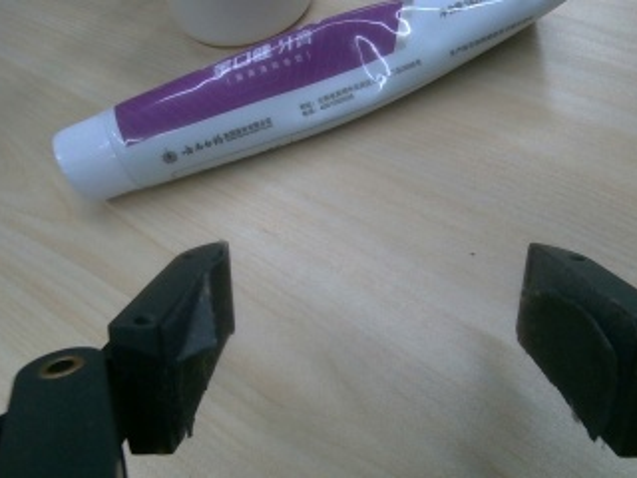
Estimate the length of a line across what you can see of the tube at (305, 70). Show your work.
Actual span ≈ 3.5 cm
Edges: (291, 32), (327, 128)
Apparent span = √((327 − 291)² + (128 − 32)²) = 103 px
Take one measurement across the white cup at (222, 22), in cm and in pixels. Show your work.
Actual span ≈ 5.3 cm
Edges: (178, 22), (293, 22)
Apparent span = 293 − 178 = 115 px
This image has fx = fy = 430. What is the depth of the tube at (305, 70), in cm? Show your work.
Depth = focal length × actual span / apparent span = 430 × 3.5 / 103 = 14.6 cm
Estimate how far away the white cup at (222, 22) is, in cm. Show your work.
Depth = focal length × actual span / apparent span = 430 × 5.3 / 115 = 19.8 cm
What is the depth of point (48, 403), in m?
0.06
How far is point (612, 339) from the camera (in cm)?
6.6
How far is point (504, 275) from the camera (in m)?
0.13
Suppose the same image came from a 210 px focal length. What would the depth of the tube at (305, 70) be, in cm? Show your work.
Depth = focal length × actual span / apparent span = 210 × 3.5 / 103 = 7.1 cm
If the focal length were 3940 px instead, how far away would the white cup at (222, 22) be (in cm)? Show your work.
Depth = focal length × actual span / apparent span = 3940 × 5.3 / 115 = 181.6 cm
